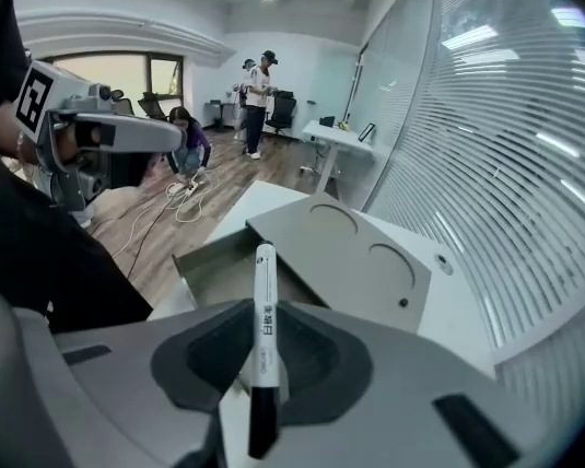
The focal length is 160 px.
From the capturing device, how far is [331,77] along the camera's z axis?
2634 mm

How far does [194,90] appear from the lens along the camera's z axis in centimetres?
219.8

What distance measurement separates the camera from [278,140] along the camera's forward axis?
11.237 feet

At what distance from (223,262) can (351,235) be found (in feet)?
0.618

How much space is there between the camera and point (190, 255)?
0.554 feet

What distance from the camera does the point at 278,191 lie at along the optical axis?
0.378 metres

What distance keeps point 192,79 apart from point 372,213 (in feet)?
12.656

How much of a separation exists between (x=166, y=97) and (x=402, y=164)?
3702 millimetres

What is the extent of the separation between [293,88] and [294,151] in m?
1.576

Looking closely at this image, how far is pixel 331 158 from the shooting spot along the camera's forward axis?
142.2 cm

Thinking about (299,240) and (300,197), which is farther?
(300,197)

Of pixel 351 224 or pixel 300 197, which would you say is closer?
pixel 351 224

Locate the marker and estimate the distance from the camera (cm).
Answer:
(262, 312), 10.9 cm

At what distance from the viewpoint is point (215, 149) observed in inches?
94.97

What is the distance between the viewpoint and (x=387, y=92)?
1051 mm

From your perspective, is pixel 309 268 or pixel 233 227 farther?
pixel 233 227

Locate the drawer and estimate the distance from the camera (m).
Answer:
(212, 266), 0.199 m

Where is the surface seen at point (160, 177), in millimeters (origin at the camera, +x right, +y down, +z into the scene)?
(-1596, -674, 1544)

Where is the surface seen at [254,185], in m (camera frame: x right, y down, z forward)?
(-0.091, -0.118, 0.377)
